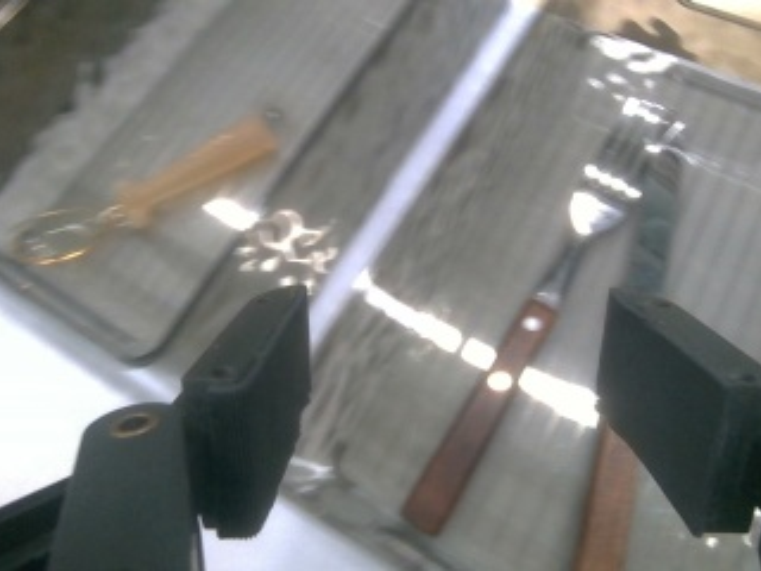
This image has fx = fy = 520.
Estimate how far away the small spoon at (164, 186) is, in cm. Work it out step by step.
Actual size ≈ 13.7 cm
Opposite edges: (14, 256), (274, 137)
Size in pixels = √((274 − 14)² + (256 − 137)²) = 286 px
Distance = focal length × actual size / size in pixels = 520 × 13.7 / 286 = 24.9 cm
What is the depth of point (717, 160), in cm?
23.9
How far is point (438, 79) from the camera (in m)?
0.24
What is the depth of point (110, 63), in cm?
25.6
